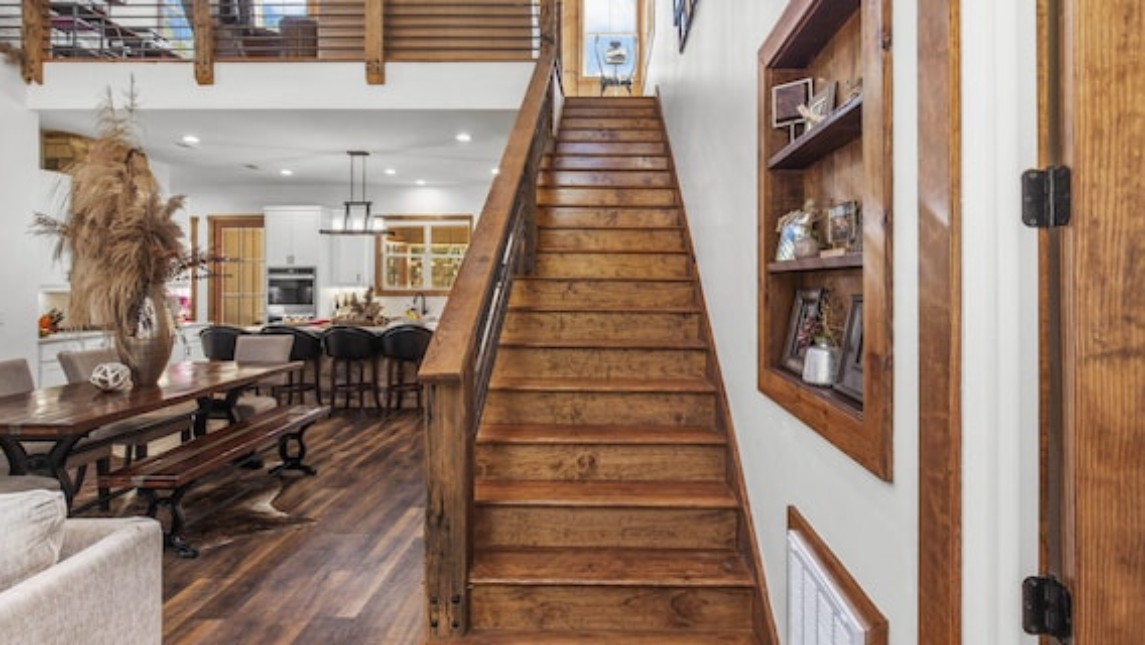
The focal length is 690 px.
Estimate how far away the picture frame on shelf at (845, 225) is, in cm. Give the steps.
Endpoints: (846, 200), (846, 250)
Real span ≈ 12.5 cm
Span in the image = 250 - 200 = 50 px
Distance from the camera = focal length * real span / span in the image = 690 * 12.5 / 50 = 172.5 cm
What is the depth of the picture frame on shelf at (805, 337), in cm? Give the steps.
Endpoints: (812, 288), (795, 374)
Real span ≈ 26.1 cm
Span in the image = sqrt((812 - 795)^2 + (374 - 288)^2) = 88 px
Distance from the camera = focal length * real span / span in the image = 690 * 26.1 / 88 = 204.6 cm
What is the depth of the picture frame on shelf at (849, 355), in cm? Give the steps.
Endpoints: (854, 295), (848, 398)
Real span ≈ 24.9 cm
Span in the image = sqrt((854 - 848)^2 + (398 - 295)^2) = 103 px
Distance from the camera = focal length * real span / span in the image = 690 * 24.9 / 103 = 166.8 cm
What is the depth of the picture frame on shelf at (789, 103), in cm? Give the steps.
Endpoints: (791, 81), (791, 125)
Real span ≈ 12.8 cm
Span in the image = 125 - 81 = 44 px
Distance from the camera = focal length * real span / span in the image = 690 * 12.8 / 44 = 200.7 cm
